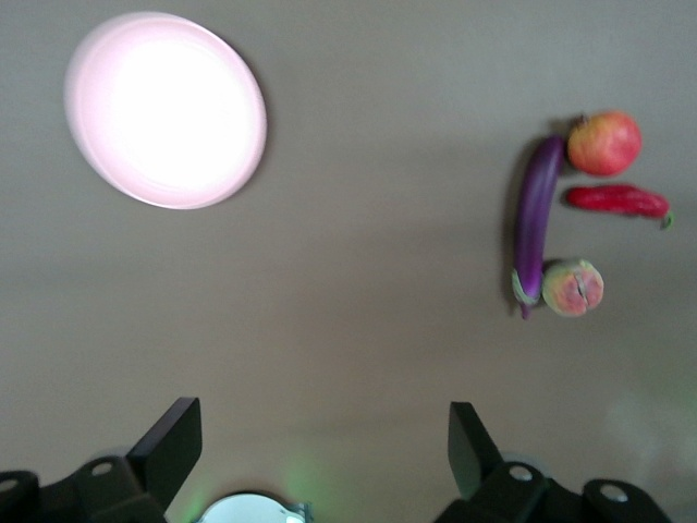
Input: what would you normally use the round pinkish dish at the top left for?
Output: serving or holding food
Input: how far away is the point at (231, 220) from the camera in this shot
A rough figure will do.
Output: About 52 centimeters.
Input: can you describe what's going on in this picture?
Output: it's a view down onto a plain grey surface with a bright pinkish-white plate at the top left and a little group of produce on the right, including a long purple eggplant, a red chili pepper and two round reddish fruits. two black gripper fingers reach in from the bottom corners, and a pale rounded object is partly visible between them at the bottom edge.
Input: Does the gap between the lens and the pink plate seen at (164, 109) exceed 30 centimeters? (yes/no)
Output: Yes
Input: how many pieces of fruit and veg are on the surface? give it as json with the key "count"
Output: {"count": 4}
